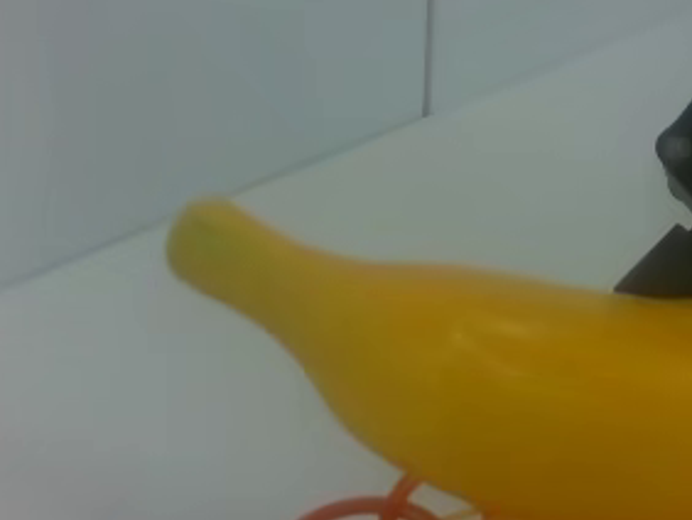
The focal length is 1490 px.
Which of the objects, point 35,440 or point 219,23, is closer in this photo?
point 35,440

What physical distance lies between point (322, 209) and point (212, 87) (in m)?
0.065

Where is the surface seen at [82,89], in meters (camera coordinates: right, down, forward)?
(-0.091, -0.059, 0.511)

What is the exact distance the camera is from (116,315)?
0.498 m

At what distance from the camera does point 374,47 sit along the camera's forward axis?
2.096 ft

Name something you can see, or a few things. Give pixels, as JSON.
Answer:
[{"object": "banana", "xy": [575, 391]}]

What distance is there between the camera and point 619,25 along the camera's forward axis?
807mm

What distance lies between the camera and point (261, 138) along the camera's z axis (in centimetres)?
59.6

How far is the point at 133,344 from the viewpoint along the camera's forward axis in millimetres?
480

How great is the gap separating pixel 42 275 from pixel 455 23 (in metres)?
0.251

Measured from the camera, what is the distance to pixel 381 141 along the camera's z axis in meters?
0.660

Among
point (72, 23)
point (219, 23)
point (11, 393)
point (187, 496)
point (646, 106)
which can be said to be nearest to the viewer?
point (187, 496)

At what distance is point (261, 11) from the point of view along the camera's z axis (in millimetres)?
573

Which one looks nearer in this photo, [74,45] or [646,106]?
[74,45]

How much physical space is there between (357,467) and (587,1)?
423 millimetres

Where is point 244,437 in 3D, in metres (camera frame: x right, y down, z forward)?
(-0.029, 0.051, 0.427)

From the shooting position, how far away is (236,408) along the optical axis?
1.453 feet

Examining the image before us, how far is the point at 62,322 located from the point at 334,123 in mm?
184
